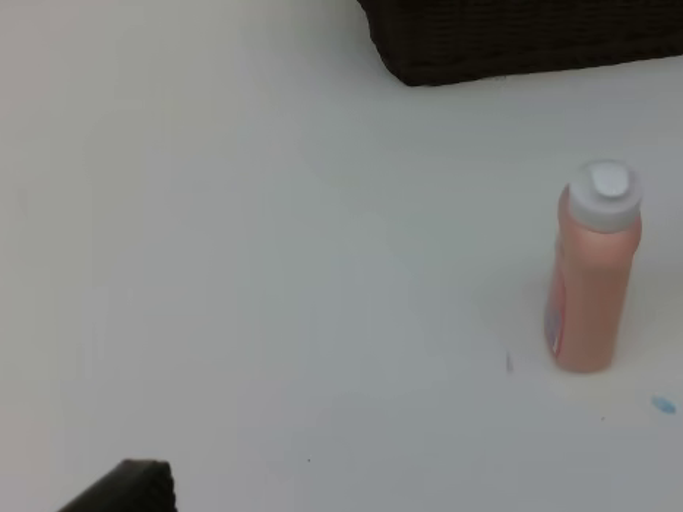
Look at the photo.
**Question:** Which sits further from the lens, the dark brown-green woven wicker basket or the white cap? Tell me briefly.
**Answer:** The dark brown-green woven wicker basket sits farther back.

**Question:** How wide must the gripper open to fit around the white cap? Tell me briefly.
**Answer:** Around 2.7 cm, I'd say.

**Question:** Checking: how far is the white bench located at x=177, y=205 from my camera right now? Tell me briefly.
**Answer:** Looks like 50.6 cm.

